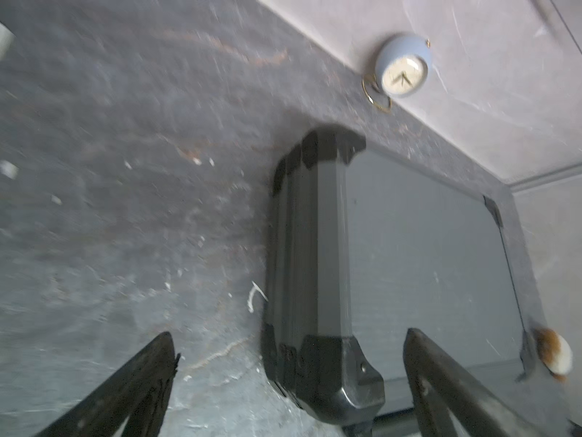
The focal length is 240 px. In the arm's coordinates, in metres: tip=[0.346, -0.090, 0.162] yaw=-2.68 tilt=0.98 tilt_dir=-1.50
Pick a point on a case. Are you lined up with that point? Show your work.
Case: at (323, 363)
Spot straight below the gripper: (206, 336)
Gap right in the picture ≈ 0.056 m
Gap up in the picture ≈ -0.013 m
Picture right, in the arm's axes = (cos(yaw), sin(yaw)) = (cos(-2.68), sin(-2.68)) = (-0.895, -0.445)
Picture up, in the arm's axes = (-sin(yaw), cos(yaw)) = (0.445, -0.895)
Move = gap right * picture right + gap up * picture up = 0.056 * (-0.895, -0.445) + (-0.013) * (0.445, -0.895) = (-0.056, -0.013) m
Goal = tip + move = (0.346, -0.090) + (-0.056, -0.013) = (0.290, -0.103) m
Distance to move = sqrt((-0.056)^2 + (-0.013)^2) = 0.057 m
Lined up (within 0.02 m)? 0.057 >= 0.02, so no
